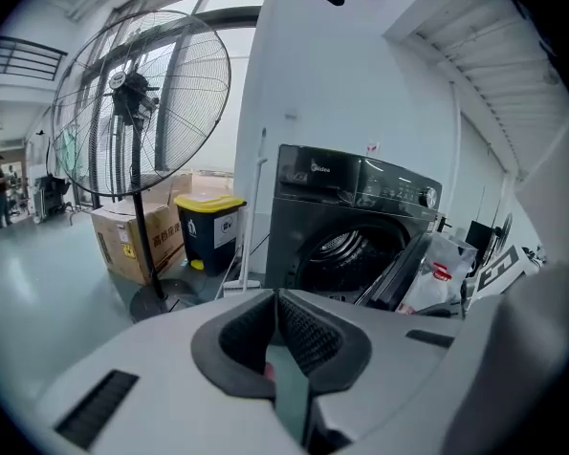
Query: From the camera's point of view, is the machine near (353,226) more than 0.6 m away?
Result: No.
